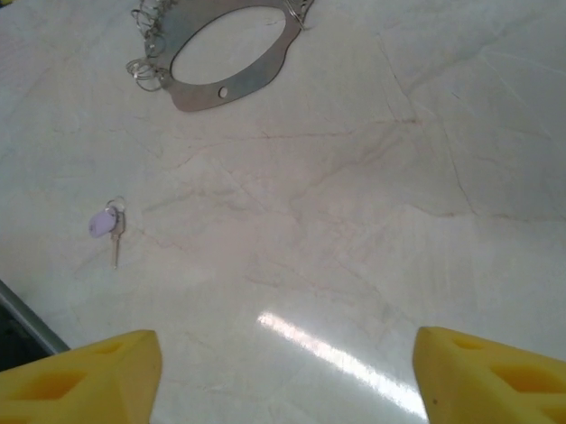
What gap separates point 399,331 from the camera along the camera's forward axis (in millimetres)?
191

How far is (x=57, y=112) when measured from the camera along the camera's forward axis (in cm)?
40.2

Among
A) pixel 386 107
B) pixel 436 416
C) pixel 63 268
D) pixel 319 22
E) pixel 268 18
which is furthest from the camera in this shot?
pixel 63 268

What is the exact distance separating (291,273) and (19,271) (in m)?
0.39

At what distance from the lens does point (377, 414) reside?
195 millimetres

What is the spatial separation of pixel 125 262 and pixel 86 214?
82 mm

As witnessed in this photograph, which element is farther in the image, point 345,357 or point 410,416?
point 345,357

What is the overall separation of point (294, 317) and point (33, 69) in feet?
1.50

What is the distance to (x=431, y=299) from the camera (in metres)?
0.18

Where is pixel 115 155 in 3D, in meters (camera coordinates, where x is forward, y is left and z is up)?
(0.337, 0.160, 0.054)

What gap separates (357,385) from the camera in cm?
20.2

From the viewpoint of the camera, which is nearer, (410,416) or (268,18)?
(410,416)

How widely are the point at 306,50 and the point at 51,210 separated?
34.0 centimetres

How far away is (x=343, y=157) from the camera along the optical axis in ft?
0.70

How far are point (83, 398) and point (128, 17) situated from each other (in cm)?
37.0

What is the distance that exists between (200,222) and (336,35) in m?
0.16

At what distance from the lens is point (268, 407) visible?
0.23 metres

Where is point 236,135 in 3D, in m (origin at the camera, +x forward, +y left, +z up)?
(0.259, 0.034, 0.056)

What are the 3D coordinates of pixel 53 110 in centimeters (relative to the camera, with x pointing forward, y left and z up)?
(40.7, 26.7, 11.8)

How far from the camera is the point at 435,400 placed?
8.3 centimetres

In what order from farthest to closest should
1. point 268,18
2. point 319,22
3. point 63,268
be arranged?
point 63,268
point 268,18
point 319,22

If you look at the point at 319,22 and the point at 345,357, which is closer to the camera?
the point at 345,357

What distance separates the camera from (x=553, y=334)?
15.7 centimetres
